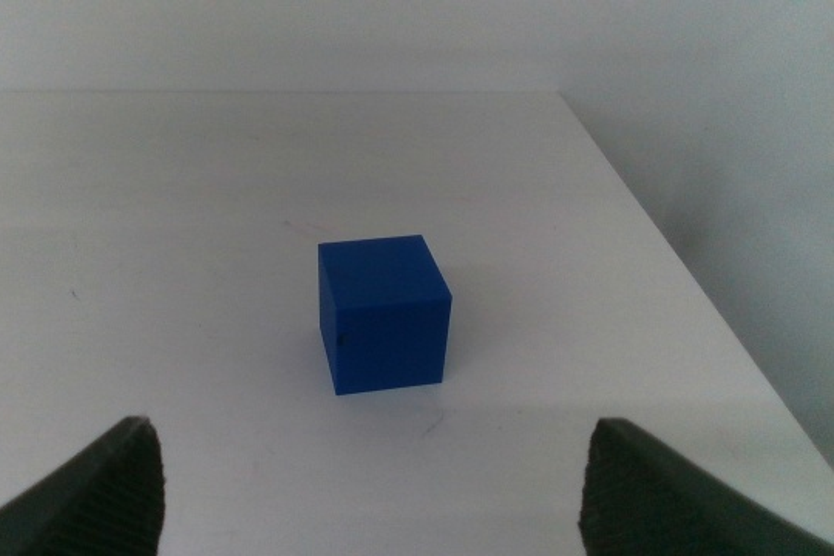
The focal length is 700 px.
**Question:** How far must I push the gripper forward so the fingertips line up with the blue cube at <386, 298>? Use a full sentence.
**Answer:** The gripper's remaining advance to be level with the blue cube at <386, 298> is 0.168 meters.

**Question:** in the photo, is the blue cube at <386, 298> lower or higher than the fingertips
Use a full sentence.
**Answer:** The blue cube at <386, 298> is higher in the photo.

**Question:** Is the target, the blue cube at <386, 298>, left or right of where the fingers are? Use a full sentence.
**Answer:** Relative to my fingers, the blue cube at <386, 298> is on my right.

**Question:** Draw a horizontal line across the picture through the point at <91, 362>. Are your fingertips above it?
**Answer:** No.

